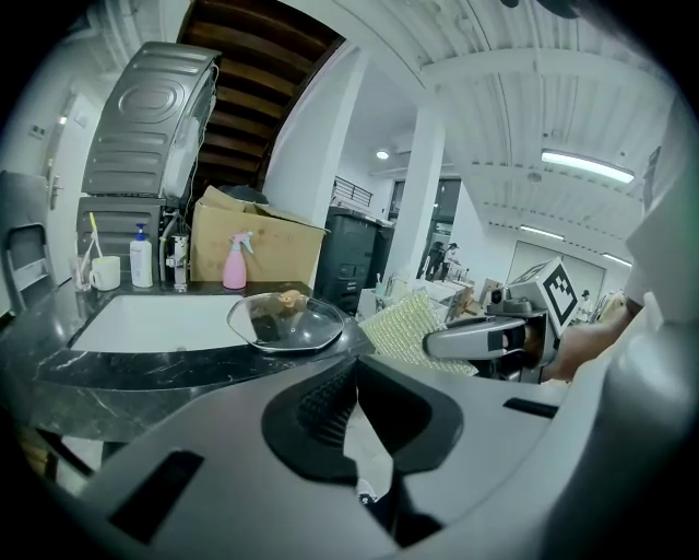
sensor-to-surface at (353, 158) distance: 5.44 metres
the lid @ (287, 321) depth estimate: 0.41 metres
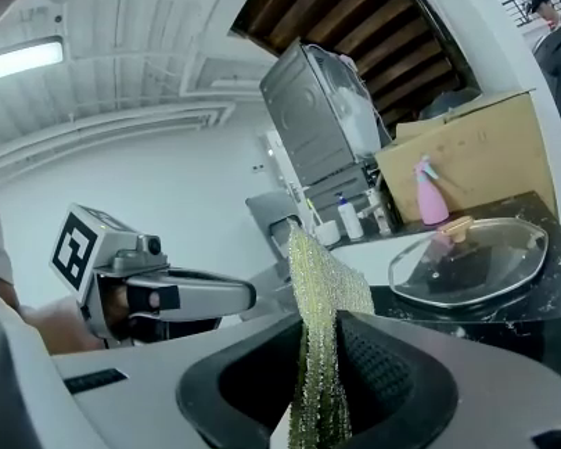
sensor-to-surface at (331, 215) distance: 1.30 metres
the lid @ (471, 261) depth estimate: 0.26 metres
